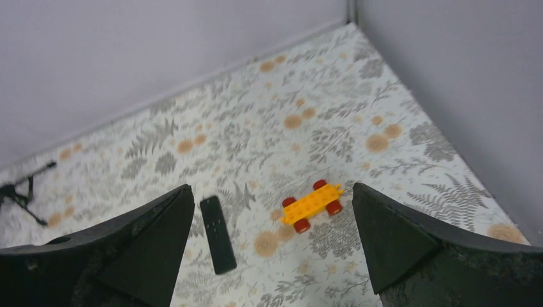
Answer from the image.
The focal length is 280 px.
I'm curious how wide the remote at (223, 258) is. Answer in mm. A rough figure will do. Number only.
40
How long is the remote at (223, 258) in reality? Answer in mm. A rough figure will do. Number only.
146
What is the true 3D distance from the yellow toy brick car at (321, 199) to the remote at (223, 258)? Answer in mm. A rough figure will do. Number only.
204
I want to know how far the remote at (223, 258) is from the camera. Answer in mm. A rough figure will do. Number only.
492
